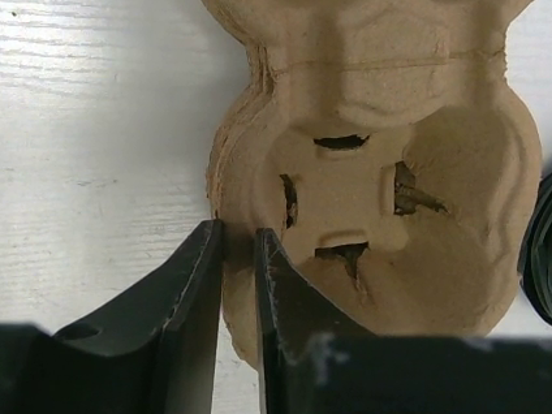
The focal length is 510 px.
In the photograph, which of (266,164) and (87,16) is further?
(87,16)

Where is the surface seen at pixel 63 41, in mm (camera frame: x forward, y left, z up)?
(184, 80, 62)

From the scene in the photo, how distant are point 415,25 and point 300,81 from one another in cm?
3.6

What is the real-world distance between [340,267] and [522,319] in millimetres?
139

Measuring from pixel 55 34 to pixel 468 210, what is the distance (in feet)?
0.525

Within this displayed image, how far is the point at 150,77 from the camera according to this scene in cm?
19.6

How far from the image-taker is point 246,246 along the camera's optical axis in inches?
6.16

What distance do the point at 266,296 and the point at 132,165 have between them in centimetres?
13.0

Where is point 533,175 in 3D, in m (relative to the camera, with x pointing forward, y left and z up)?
(0.162, -0.080, 0.010)

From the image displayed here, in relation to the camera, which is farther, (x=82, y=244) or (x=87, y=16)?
(x=82, y=244)

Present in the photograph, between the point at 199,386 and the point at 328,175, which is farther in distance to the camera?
the point at 328,175

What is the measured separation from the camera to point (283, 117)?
153 mm

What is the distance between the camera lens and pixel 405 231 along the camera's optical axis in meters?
0.199

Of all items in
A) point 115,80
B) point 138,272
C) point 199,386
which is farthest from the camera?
point 138,272

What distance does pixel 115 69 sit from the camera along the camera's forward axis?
192 mm

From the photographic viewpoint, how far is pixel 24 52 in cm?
18.2

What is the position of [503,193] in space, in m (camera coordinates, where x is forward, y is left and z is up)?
(0.162, -0.071, 0.004)

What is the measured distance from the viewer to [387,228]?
0.200 meters

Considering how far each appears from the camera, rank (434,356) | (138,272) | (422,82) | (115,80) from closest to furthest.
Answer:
(434,356)
(422,82)
(115,80)
(138,272)

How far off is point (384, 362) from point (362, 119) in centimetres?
12.2

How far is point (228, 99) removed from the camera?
20.6 centimetres

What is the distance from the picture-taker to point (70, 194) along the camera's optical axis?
0.668 feet
